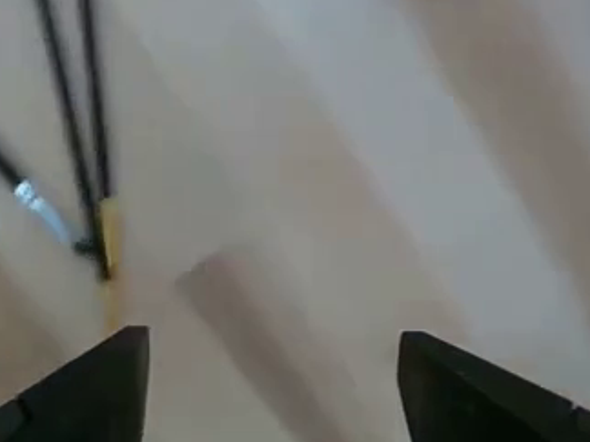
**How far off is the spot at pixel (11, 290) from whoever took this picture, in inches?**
Depth: 8.8 in.

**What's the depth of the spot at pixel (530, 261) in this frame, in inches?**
Approximately 10.0 in.

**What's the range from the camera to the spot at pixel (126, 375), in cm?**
Its depth is about 8.5 cm.

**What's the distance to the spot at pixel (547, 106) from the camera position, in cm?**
Depth: 24.3 cm.

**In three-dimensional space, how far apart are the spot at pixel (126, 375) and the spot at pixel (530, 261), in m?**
The distance is about 0.207 m.

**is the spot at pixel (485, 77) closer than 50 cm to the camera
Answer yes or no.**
yes

